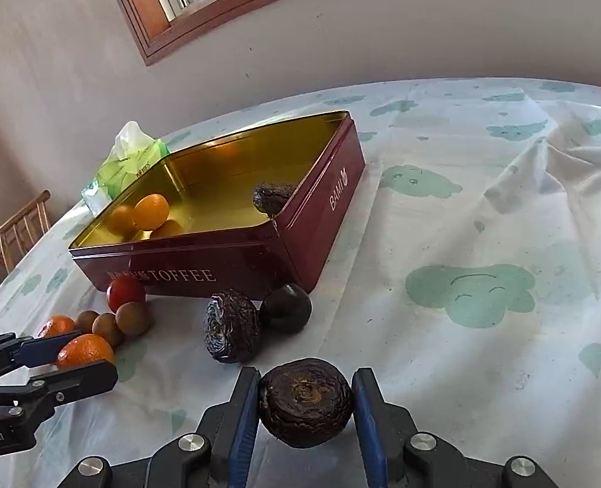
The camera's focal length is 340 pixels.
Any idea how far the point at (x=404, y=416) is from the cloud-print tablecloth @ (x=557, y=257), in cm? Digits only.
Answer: 13.3
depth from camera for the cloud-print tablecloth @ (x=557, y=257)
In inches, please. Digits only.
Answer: 5.8
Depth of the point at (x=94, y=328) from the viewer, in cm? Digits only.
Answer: 20.1
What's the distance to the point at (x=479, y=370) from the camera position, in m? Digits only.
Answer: 0.120
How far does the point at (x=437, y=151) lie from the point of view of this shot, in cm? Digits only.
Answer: 28.5
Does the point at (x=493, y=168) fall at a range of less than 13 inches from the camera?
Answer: yes
